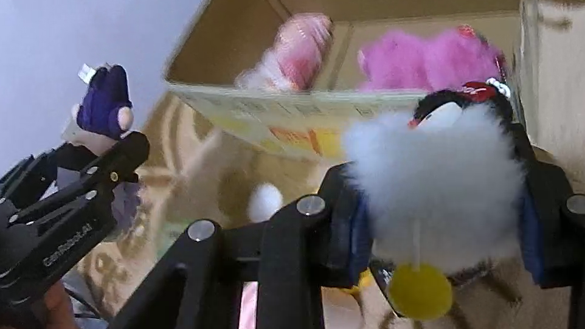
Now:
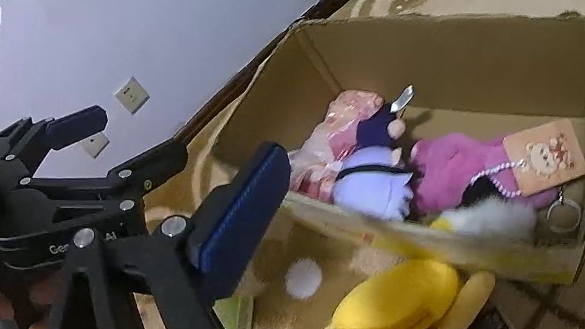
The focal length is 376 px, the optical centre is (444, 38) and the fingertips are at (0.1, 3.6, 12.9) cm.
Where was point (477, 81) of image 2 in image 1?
out of view
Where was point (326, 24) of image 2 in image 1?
out of view
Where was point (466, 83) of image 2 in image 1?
out of view
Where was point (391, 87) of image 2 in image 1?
[335, 5]
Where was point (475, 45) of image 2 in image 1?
out of view
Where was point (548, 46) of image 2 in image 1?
out of view
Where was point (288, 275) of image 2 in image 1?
[250, 204]
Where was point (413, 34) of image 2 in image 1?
out of view
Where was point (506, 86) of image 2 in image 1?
out of view
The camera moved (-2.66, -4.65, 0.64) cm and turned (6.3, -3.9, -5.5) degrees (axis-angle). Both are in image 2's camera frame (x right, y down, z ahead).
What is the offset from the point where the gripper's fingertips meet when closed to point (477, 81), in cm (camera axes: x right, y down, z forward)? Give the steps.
Match in image 1: out of view, so can't triangulate
Depth by eye: about 29.3 cm
Right of the camera = (x - centre x) * depth / focal length = (477 - 444) * 29.3 / 376 = 2.6 cm
Down from the camera = (y - centre y) * depth / focal length = (81 - 38) * 29.3 / 376 = 3.4 cm
From the fingertips = (right, down, depth) - fingertips = (2.6, 3.4, 29.3) - (0.1, 3.6, 12.9) = (2.5, -0.2, 16.4) cm
Between the fingers? no
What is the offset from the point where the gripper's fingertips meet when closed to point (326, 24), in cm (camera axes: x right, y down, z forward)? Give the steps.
Match in image 1: out of view, so can't triangulate
Depth by eye: about 29.7 cm
Right of the camera: about -9.7 cm
Down from the camera: about -1.1 cm
From the fingertips = (right, down, depth) - fingertips = (-9.7, -1.1, 29.7) - (0.1, 3.6, 12.9) = (-9.8, -4.7, 16.8) cm
Between the fingers? no
